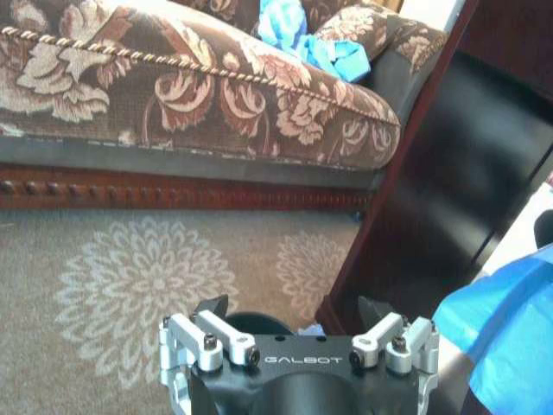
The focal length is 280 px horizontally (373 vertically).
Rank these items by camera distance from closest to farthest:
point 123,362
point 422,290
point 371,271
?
point 123,362 → point 371,271 → point 422,290

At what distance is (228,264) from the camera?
0.902 metres

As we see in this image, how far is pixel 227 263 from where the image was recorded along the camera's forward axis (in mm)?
908

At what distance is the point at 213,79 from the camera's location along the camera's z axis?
68.1 centimetres

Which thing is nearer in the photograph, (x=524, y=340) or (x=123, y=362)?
(x=524, y=340)

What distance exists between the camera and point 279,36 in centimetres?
111.2

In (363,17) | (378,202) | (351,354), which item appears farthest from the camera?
(363,17)

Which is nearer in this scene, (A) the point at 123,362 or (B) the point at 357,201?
(A) the point at 123,362

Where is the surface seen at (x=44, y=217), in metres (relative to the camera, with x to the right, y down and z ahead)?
(-0.642, 0.015, 0.758)

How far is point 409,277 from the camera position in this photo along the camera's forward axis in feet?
3.273

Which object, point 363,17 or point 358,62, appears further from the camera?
point 363,17

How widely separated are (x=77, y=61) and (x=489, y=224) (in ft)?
4.760

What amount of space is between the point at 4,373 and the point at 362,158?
1058mm

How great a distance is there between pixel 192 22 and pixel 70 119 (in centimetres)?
32.5

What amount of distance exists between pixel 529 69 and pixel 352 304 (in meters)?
0.602

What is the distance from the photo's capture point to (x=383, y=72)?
1.260 metres

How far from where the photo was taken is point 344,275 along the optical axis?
82.7 cm

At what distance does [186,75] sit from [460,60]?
1.992 feet

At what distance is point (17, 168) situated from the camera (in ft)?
2.054

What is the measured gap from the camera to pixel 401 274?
3.141 ft

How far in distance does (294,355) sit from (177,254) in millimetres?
788

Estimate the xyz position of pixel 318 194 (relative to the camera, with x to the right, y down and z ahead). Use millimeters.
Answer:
(153, -49, 1151)

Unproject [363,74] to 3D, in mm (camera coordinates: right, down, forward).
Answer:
(333, -410, 1134)
